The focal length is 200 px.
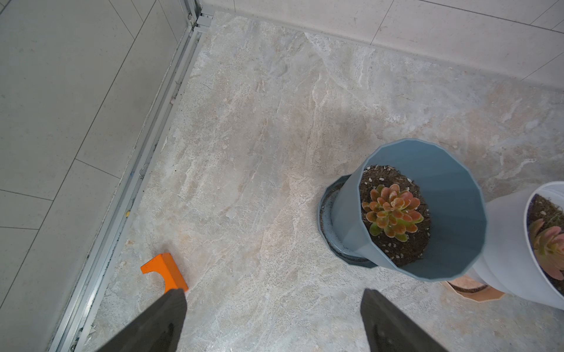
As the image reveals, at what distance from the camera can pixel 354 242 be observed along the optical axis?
23.0 centimetres

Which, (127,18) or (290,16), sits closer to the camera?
(127,18)

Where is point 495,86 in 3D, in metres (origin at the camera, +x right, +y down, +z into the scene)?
(0.460, -0.191, 0.408)

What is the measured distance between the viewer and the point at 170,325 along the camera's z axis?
0.264 feet

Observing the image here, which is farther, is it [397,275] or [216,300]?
[397,275]

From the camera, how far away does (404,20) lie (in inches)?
15.05

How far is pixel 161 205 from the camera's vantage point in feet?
1.017

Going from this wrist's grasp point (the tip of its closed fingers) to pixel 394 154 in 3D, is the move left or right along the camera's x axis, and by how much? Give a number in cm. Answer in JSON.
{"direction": "right", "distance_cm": 14.8}

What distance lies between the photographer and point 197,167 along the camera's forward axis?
0.328 meters

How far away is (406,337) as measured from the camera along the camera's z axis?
6.5 centimetres

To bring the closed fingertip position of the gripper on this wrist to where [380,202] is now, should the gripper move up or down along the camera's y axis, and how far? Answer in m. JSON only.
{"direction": "up", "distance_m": 0.030}

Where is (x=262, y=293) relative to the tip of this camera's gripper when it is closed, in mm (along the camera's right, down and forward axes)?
(-17, 99, 193)

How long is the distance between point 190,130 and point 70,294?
305 millimetres

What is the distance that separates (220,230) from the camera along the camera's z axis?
0.306 metres

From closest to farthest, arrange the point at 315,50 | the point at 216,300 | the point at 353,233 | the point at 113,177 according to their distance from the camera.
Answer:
1. the point at 353,233
2. the point at 216,300
3. the point at 113,177
4. the point at 315,50

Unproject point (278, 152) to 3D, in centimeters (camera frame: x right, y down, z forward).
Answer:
(0.8, -5.2, 34.3)

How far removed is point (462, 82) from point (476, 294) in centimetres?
37.9

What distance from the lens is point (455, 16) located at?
36.0 centimetres

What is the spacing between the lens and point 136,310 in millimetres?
271

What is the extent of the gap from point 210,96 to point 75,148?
0.691ft

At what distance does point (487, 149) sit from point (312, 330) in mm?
440

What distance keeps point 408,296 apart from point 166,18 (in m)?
0.626

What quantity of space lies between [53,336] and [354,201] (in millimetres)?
464

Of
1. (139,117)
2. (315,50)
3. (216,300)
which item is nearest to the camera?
(216,300)

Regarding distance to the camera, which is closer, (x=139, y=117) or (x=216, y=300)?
(x=216, y=300)

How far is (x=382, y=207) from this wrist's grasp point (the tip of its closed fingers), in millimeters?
197

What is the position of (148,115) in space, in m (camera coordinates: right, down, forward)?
(-0.247, -0.128, 0.387)
